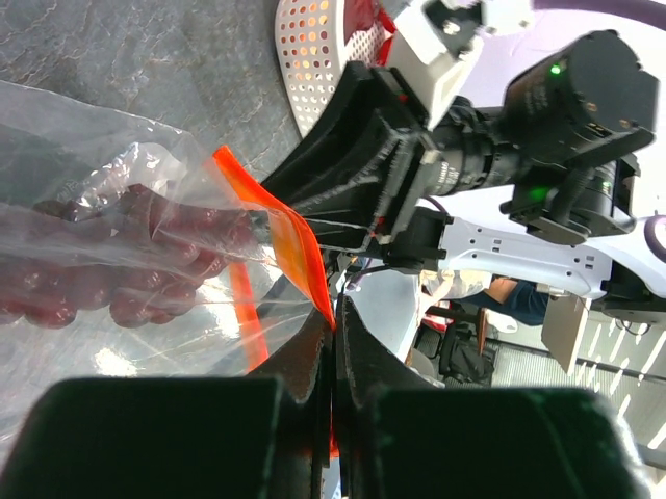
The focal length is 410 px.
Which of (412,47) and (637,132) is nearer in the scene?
(412,47)

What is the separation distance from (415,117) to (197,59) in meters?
0.199

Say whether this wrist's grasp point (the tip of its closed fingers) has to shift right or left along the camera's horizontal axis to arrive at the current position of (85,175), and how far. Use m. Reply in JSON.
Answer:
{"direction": "left", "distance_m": 0.161}

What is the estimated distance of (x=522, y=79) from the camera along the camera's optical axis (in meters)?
0.240

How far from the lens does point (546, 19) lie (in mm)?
591

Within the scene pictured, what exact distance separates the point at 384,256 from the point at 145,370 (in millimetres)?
334

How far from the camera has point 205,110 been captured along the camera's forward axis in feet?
1.097

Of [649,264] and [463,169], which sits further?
[649,264]

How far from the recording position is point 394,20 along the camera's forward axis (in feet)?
0.594

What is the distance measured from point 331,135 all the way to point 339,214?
0.049m

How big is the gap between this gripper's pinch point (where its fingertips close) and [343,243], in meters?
0.129

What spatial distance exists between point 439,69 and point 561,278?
14.34 inches

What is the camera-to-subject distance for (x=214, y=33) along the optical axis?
330 millimetres

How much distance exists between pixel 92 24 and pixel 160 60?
0.050 m

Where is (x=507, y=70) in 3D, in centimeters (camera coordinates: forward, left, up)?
(65.8, -27.4, 29.5)

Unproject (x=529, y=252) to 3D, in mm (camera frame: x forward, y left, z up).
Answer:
(489, -229, -1)

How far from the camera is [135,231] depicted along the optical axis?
29.4 cm

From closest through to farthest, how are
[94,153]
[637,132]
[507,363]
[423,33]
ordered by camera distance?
1. [423,33]
2. [637,132]
3. [94,153]
4. [507,363]

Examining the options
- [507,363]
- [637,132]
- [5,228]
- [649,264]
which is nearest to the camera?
[637,132]

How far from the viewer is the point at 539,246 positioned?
0.488m

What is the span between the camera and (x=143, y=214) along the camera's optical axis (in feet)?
0.974

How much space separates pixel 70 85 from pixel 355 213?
0.611ft

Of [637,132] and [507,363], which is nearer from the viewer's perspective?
[637,132]

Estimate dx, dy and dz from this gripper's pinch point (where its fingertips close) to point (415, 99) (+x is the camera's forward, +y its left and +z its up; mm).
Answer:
(71, -43, 101)

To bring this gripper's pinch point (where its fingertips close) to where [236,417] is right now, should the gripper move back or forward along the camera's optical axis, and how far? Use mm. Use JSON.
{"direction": "back", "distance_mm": 118}

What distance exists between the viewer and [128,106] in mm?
273

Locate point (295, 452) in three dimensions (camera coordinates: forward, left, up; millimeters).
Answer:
(50, 5, -25)
